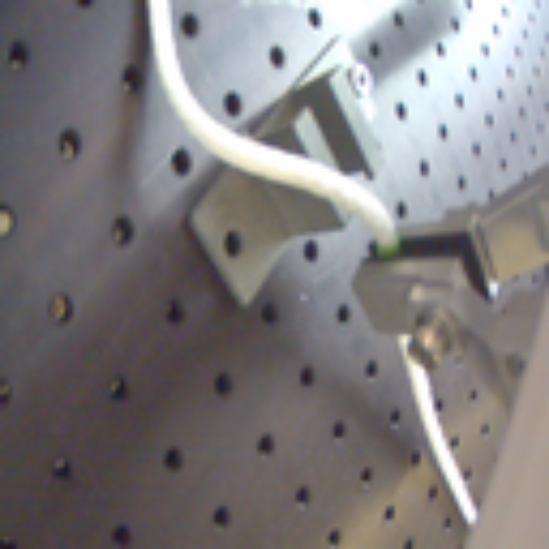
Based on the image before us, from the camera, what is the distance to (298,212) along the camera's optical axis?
148 mm

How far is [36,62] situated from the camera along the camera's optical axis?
111mm

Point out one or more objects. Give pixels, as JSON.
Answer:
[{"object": "cable", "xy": [263, 152]}]

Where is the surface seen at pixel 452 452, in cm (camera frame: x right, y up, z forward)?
(9.7, -7.4, 23.3)

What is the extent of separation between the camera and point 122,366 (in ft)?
0.423

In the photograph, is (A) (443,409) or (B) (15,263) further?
(A) (443,409)

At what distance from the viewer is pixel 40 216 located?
0.374 ft

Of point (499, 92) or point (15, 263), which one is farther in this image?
point (499, 92)

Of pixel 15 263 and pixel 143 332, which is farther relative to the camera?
pixel 143 332

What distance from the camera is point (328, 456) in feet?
0.584

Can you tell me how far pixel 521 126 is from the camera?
27.7 cm

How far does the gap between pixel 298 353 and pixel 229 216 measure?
1.90 inches

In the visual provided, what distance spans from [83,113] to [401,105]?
5.67 inches

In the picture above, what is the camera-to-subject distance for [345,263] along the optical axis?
0.180 meters

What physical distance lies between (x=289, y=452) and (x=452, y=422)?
4.45 inches

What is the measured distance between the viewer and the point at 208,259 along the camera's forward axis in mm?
145

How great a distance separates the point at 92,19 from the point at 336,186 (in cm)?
8.2

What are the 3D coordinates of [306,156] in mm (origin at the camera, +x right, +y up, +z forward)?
(8, 27, 131)
